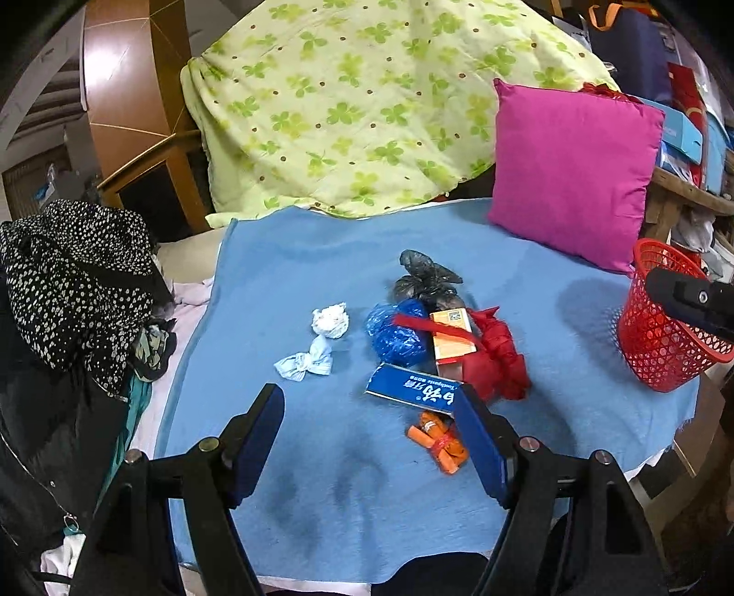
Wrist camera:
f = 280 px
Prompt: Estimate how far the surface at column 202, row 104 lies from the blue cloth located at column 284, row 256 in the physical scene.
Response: 0.743 m

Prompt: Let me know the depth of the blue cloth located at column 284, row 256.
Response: 0.621 m

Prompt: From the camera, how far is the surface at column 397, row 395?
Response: 0.263 m

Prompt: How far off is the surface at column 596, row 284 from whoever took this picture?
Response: 0.393 m

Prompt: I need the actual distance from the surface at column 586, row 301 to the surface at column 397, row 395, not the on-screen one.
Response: 0.373 m

